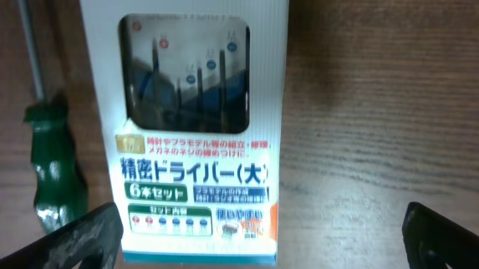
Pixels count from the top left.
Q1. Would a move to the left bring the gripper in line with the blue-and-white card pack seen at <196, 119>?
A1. Yep

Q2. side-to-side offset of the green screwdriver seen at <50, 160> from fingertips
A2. 10.0 cm left

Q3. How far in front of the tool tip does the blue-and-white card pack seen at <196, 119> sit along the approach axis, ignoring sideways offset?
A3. Roughly 2.8 cm

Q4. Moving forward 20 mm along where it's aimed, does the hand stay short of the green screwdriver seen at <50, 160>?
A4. Yep

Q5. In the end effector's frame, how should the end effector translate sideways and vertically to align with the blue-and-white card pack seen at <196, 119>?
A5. 2.8 cm left and 2.5 cm up

